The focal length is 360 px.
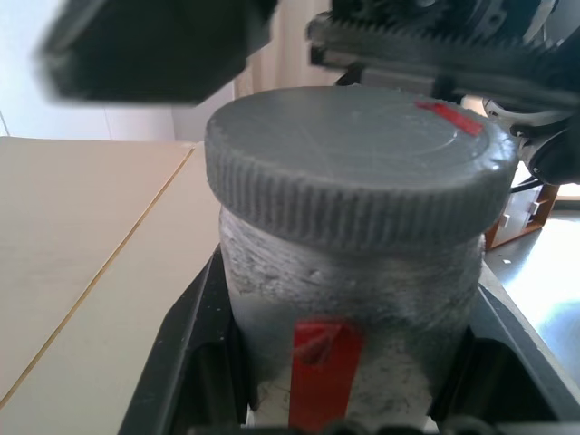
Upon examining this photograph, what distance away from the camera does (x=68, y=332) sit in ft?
0.889

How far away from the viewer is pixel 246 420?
0.072 m

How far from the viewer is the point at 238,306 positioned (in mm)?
61

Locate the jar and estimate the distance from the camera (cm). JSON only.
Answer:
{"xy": [349, 318], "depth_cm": 5.4}

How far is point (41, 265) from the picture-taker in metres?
0.343

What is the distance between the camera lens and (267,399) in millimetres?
66

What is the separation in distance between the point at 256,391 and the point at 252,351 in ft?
0.033

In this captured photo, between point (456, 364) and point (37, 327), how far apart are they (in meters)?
0.314

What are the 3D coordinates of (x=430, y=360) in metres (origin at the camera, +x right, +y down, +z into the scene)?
(0.023, 0.024, 0.059)

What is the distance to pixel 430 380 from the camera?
2.46 inches

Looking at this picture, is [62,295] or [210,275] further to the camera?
[62,295]

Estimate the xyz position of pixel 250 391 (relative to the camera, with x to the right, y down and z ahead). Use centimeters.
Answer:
(-0.8, 3.3, 6.8)

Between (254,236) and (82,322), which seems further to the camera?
(82,322)

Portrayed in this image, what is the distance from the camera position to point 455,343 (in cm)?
6.1

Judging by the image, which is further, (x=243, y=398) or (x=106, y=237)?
(x=106, y=237)

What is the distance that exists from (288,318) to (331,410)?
0.020 m

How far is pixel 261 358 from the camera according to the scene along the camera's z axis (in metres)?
0.062

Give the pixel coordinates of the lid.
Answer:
(358, 168)

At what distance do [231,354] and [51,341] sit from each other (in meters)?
0.271
